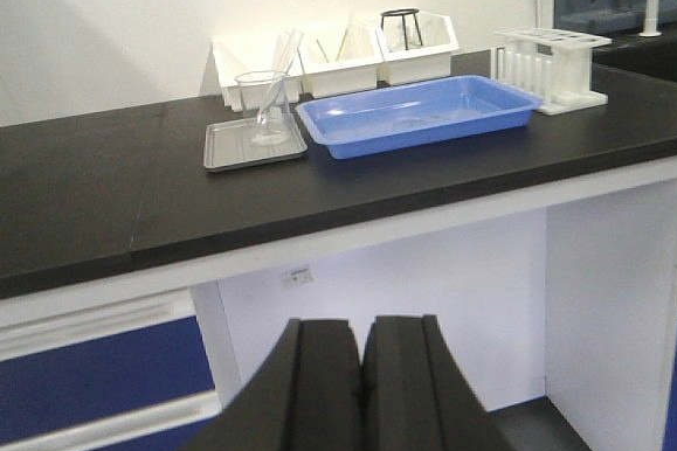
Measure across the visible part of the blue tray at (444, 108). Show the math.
Real span ≈ 32.4 cm
Endpoints: (310, 133), (527, 94)
Span in pixels = √((527 − 310)² + (133 − 94)²) = 220 px
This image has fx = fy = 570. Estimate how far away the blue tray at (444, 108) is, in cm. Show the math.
Distance = focal length × real span / span in pixels = 570 × 32.4 / 220 = 83.9 cm
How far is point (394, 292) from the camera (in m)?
1.137
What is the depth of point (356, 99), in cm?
96.9
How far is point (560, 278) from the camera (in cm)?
116.2
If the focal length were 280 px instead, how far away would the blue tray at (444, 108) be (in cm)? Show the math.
Distance = focal length × real span / span in pixels = 280 × 32.4 / 220 = 41.2 cm
